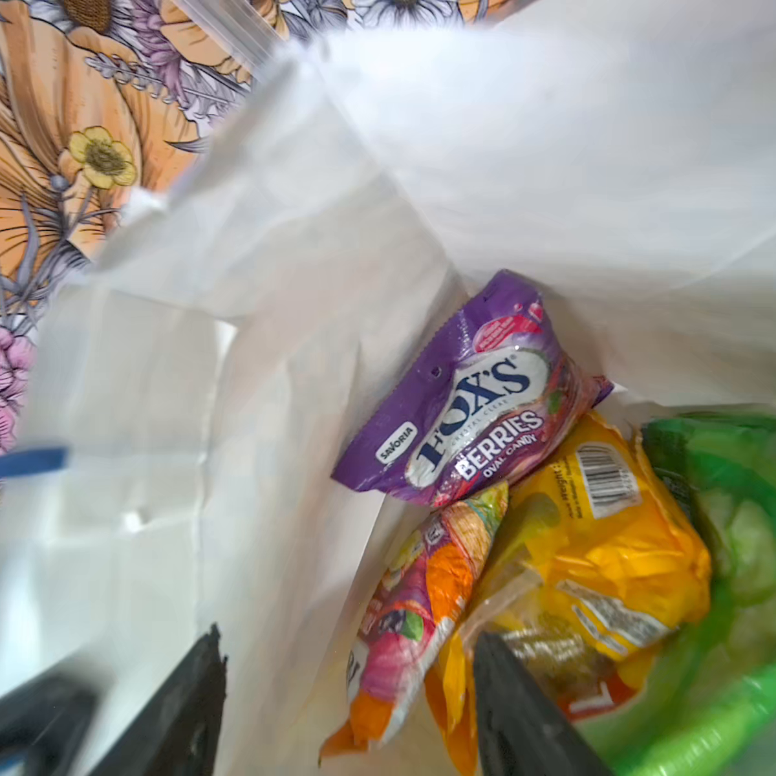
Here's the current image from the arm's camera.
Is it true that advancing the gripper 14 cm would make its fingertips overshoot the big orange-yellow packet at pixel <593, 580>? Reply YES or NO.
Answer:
YES
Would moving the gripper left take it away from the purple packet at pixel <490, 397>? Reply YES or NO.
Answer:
YES
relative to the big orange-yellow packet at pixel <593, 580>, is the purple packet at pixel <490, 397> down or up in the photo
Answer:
up
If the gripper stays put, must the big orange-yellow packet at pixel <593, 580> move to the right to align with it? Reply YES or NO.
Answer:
NO
